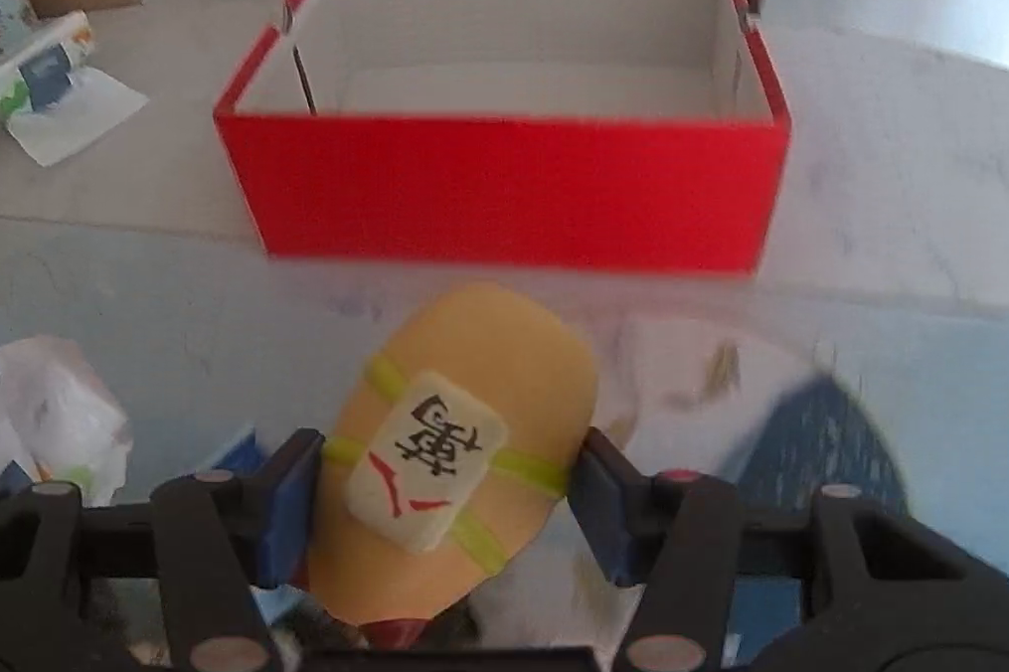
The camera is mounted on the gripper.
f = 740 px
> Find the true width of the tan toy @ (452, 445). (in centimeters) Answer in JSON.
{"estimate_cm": 4.0}
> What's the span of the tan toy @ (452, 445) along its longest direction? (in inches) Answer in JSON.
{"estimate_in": 2.5}
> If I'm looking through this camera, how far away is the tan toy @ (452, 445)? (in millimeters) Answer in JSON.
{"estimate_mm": 117}
